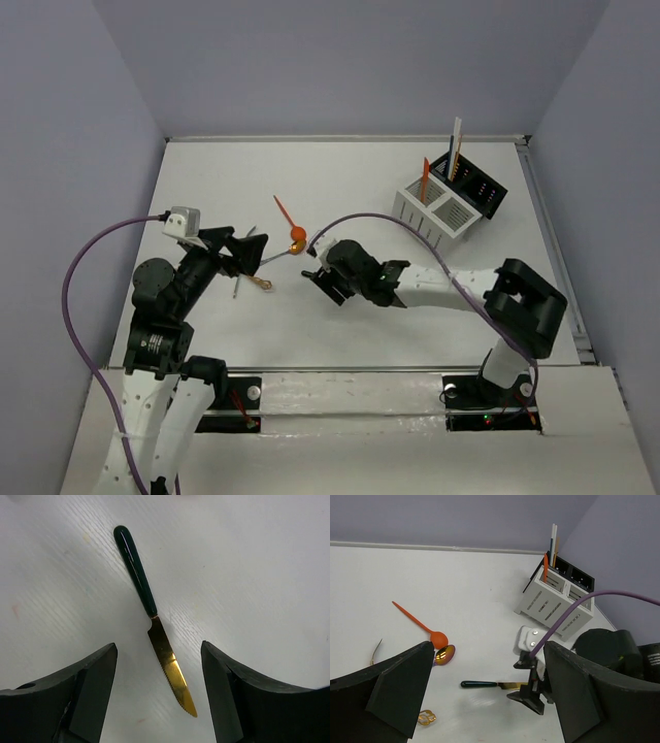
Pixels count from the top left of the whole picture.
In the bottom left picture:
Q: Say the depth of the knife at (149, 606). (Unit: metres) A rough figure will do.
A: 0.18
Q: hand lined up w/ the knife at (149, 606) to within 0.021 m?
A: yes
